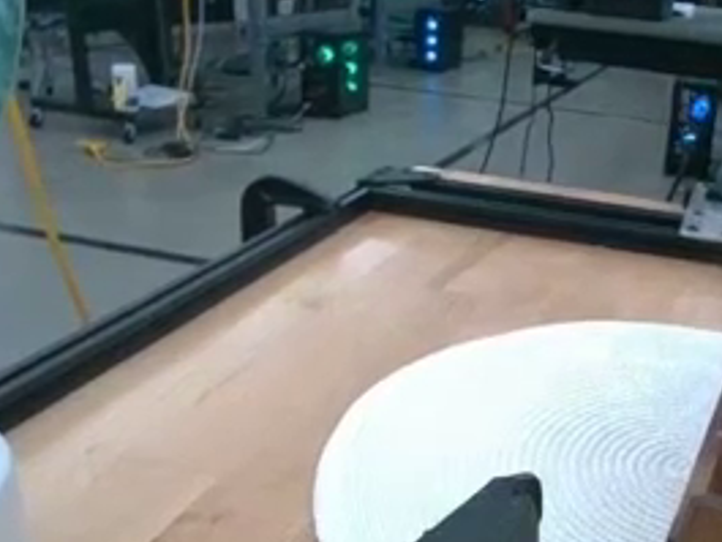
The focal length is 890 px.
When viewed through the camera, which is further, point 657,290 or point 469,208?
point 469,208

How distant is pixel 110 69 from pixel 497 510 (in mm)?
4449

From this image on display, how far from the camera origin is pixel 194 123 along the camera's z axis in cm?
416.6

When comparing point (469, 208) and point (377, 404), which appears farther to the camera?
point (469, 208)

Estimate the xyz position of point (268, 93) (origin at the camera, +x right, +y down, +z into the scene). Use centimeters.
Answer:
(-37.2, -76.5, 411.3)

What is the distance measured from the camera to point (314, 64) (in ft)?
13.87

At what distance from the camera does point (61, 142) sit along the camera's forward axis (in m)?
3.99

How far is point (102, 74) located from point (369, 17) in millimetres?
1281

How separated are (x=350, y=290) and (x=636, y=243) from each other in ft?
0.82

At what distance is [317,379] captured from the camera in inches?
20.83

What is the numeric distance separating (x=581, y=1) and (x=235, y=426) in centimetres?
81.4

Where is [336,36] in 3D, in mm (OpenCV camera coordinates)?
(-84, -1060, 4237)

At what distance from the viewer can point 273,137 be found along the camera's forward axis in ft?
13.53

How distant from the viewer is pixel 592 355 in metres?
0.55

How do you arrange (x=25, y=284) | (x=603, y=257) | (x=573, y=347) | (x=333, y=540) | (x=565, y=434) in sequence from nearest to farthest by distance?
(x=333, y=540), (x=565, y=434), (x=573, y=347), (x=603, y=257), (x=25, y=284)

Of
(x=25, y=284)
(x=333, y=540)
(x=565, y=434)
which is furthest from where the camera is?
(x=25, y=284)

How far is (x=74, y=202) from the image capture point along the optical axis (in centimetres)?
324.3

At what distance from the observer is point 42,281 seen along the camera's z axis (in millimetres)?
2682

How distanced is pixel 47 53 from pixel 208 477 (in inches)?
169.19

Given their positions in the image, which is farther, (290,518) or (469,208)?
(469,208)

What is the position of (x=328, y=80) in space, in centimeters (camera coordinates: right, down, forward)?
(-12.2, -86.4, 424.7)

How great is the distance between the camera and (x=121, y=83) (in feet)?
13.34

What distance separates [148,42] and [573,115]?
188.6cm
